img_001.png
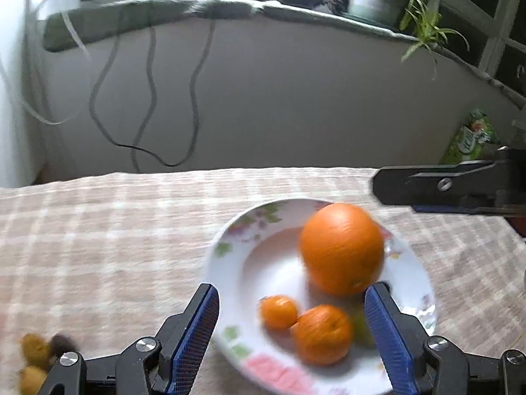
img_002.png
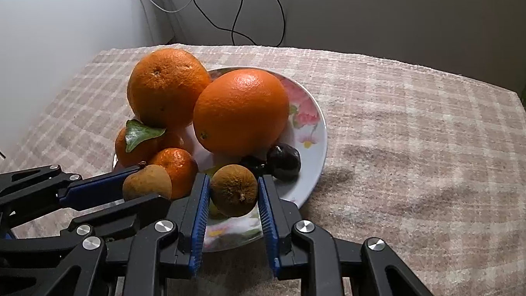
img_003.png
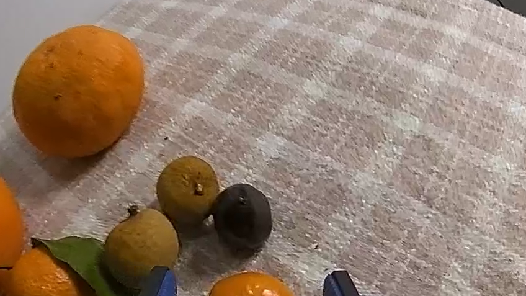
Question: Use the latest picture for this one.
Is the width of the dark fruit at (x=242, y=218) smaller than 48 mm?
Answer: yes

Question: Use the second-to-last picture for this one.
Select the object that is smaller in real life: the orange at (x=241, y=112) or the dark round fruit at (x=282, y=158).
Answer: the dark round fruit

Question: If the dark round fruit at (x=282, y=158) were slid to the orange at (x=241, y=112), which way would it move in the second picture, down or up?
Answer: up

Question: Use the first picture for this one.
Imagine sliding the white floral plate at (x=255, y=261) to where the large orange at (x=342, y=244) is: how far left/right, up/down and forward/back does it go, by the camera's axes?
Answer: right by 62 mm, up by 17 mm, back by 35 mm

